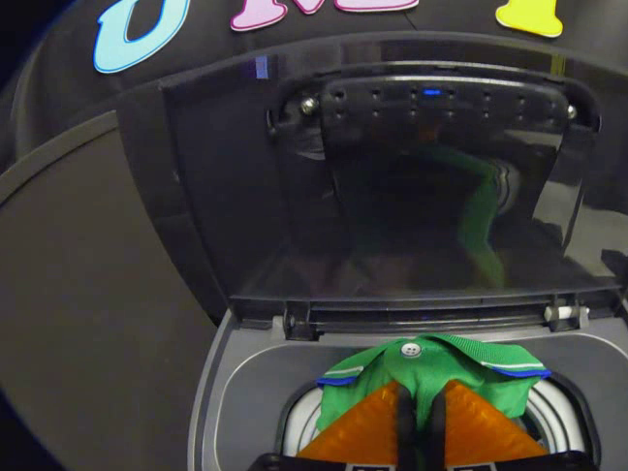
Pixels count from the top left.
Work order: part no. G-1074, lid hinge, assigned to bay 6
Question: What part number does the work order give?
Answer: G-1074

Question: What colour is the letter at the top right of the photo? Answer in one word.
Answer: Yellow

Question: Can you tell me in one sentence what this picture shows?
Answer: A gripper with orange fingers is at a green collared garment in the opening of a machine whose dark, see-through lid is raised.

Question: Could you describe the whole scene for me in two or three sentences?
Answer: A top-opening machine that looks like a washer stands with its dark, glossy lid up, and a green garment with a collar and a white button sits in the opening. Two orange gripper fingers reach in from the bottom edge. Colourful cut-out letters in blue, pink and yellow run along the top against a dark background.

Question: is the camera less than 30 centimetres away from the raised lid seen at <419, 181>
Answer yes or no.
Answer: yes

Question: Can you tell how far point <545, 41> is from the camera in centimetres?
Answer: 37.2 centimetres

